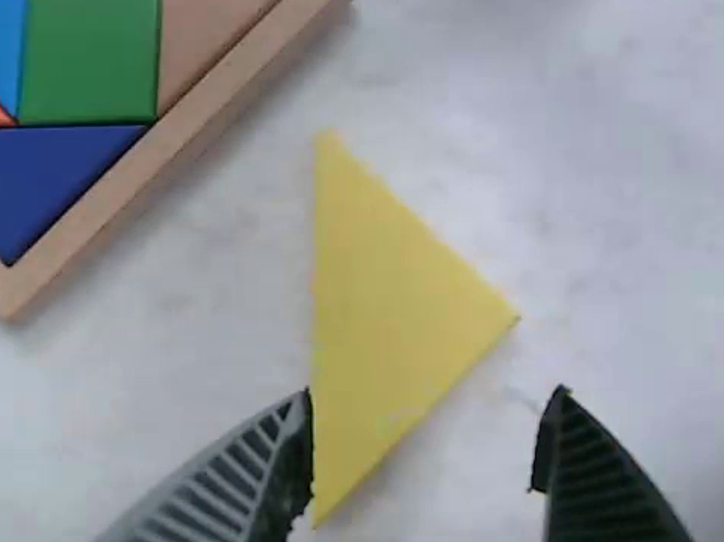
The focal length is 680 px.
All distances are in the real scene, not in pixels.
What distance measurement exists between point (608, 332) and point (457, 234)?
0.044 meters

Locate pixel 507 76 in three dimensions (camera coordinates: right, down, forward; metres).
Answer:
(0.037, -0.050, 0.179)

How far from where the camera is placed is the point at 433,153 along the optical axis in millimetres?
177

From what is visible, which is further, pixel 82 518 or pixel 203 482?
pixel 82 518

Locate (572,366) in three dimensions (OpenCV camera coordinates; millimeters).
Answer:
(51, 23, 165)

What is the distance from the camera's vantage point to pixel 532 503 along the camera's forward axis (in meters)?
0.160

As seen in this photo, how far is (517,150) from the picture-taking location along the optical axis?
0.576ft

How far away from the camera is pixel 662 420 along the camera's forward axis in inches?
6.36

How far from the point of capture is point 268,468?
0.337 feet

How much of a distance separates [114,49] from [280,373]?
3.70 inches

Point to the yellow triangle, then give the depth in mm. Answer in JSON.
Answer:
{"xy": [390, 325], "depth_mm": 166}

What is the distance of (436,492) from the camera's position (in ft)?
0.533

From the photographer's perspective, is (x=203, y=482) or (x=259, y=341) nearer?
(x=203, y=482)

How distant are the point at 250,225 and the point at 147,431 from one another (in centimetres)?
5.8

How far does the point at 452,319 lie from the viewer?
0.545 ft

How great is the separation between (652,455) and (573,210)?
2.42 inches

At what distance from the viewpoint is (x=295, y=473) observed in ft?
0.370
